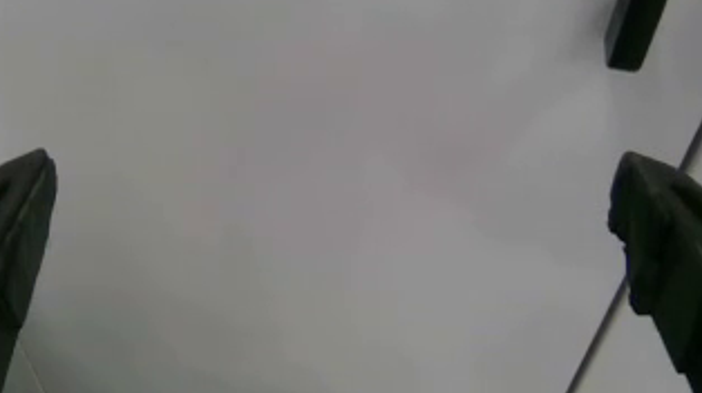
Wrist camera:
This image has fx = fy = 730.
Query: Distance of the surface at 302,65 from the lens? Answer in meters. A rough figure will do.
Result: 0.30m
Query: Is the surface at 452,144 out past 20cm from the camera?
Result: yes
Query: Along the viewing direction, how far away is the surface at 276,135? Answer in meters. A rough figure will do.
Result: 0.34m
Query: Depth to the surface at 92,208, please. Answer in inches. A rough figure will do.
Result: 16in
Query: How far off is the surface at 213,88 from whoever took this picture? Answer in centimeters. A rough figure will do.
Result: 32cm
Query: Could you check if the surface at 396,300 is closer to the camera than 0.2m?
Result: no
